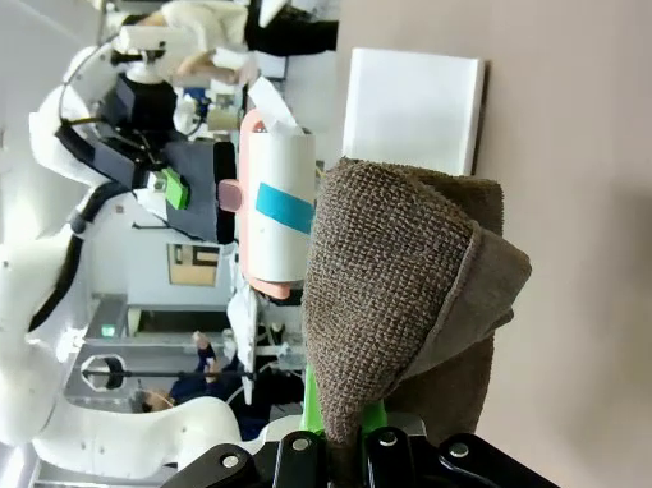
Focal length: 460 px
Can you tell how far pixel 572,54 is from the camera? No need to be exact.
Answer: 0.26 m
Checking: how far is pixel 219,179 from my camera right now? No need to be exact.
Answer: 0.37 m
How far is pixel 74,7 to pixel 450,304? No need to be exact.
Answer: 5.06 m
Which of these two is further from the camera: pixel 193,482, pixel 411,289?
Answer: Pixel 411,289
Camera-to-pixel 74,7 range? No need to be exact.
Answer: 3.77 m
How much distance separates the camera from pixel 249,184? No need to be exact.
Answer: 0.32 m
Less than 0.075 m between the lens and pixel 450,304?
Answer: No
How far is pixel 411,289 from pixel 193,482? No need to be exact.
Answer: 0.07 m
